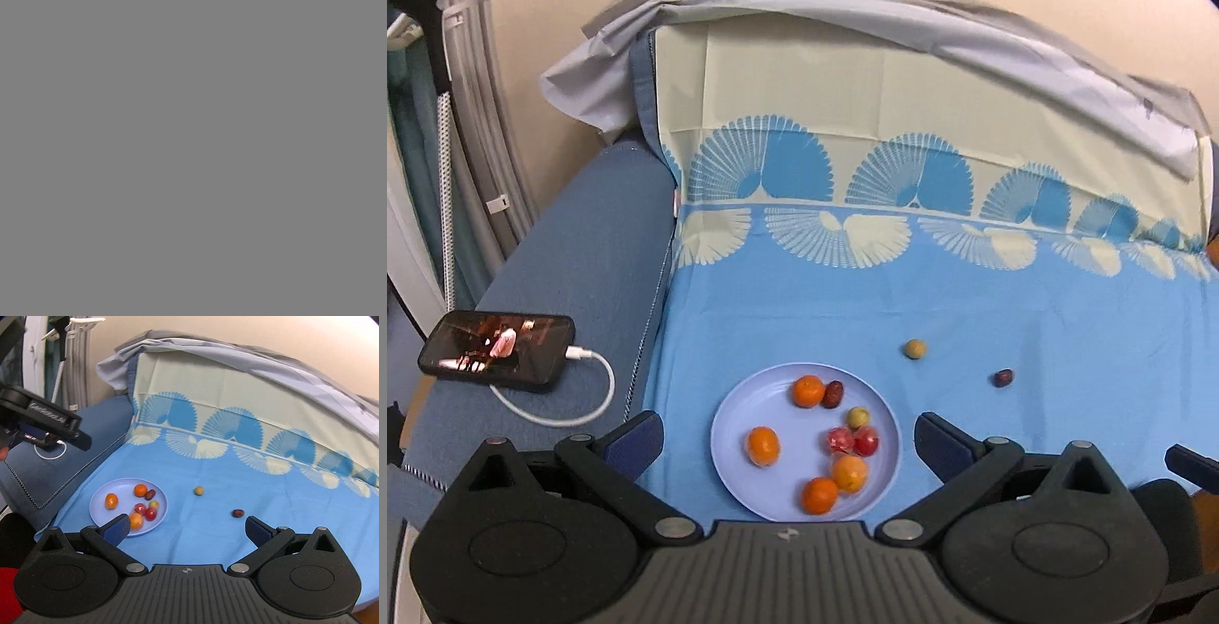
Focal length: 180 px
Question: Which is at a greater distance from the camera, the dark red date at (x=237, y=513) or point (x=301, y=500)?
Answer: Point (x=301, y=500)

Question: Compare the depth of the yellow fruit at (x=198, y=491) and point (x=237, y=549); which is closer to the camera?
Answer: Point (x=237, y=549)

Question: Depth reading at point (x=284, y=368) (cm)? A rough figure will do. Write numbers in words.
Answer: Fifty-seven centimetres

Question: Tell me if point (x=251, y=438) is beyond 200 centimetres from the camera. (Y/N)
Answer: N

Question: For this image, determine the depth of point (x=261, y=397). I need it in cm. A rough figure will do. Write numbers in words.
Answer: Sixty-six centimetres

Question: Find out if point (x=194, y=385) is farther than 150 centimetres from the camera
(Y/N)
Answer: N

